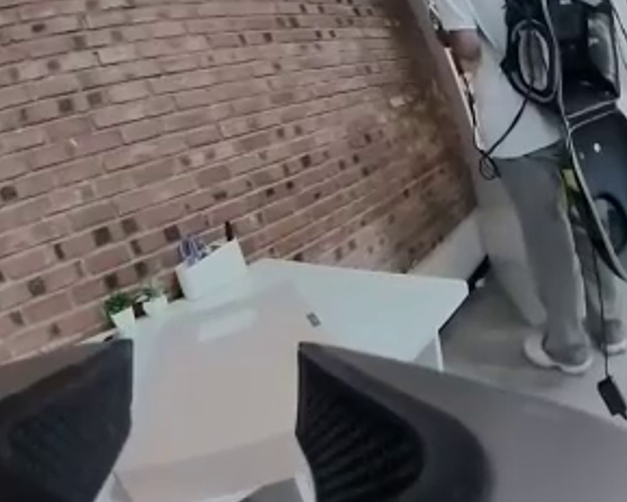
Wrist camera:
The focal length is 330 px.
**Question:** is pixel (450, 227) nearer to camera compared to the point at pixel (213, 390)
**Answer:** No.

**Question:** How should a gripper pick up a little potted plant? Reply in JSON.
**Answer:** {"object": "small potted plant", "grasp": "sides of the pot", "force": "gentle", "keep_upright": true, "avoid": "squeezing the leaves"}

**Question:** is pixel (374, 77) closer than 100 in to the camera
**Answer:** Yes.

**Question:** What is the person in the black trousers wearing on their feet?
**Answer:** The person's trousers are actually grey, and they're wearing light-coloured shoes.

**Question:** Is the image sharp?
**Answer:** No, the image is somewhat soft and blurry throughout.

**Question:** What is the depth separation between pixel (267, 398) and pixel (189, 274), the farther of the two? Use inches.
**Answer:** 18.1 in.

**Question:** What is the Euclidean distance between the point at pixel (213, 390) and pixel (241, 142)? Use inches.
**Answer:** 31.5 in.

